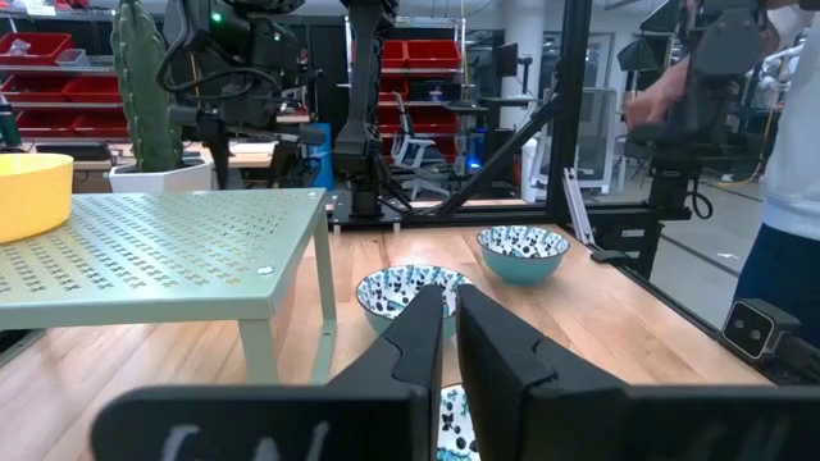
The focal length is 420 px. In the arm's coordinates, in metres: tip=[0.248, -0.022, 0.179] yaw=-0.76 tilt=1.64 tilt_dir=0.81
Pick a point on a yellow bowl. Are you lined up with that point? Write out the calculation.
Yellow bowl: at (35, 173)
Where the gripper would land if lowered straight down: below the picture
Error right in the picture ≈ -0.264 m
Error up in the picture ≈ 0.174 m
Picture right, in the arm's axes = (cos(yaw), sin(yaw)) = (cos(-0.76), sin(-0.76)) = (0.725, -0.689)
Picture up, in the arm's axes = (-sin(yaw), cos(yaw)) = (0.689, 0.725)
Move = error right × picture right + error up × picture up = -0.264 × (0.725, -0.689) + 0.174 × (0.689, 0.725) = (-0.072, 0.308) m
Target = tip + move = (0.248, -0.022) + (-0.072, 0.308) = (0.176, 0.286) m
Length of the move = √((-0.072)² + 0.308²) = 0.316 m
Lined up (within 0.02 m)? 0.316 ≥ 0.02, so no
